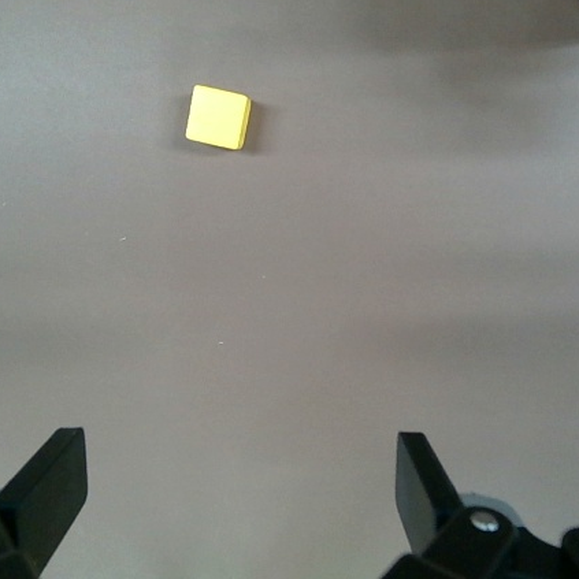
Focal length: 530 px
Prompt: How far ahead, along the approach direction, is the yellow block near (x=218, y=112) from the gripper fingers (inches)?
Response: approx. 13.5 in

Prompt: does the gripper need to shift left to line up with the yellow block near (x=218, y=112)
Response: yes

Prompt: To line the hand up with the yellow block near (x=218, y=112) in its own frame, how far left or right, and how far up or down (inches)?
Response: 1.7 in to the left, 5.9 in up

